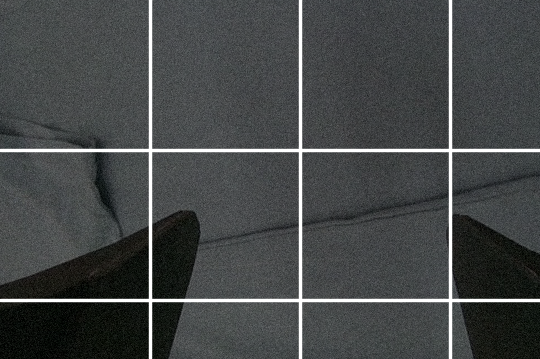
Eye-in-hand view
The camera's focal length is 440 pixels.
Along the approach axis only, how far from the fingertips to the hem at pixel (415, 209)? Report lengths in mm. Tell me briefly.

85 mm.

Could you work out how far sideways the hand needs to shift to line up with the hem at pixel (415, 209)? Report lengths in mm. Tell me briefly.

I'd say 61 mm right.

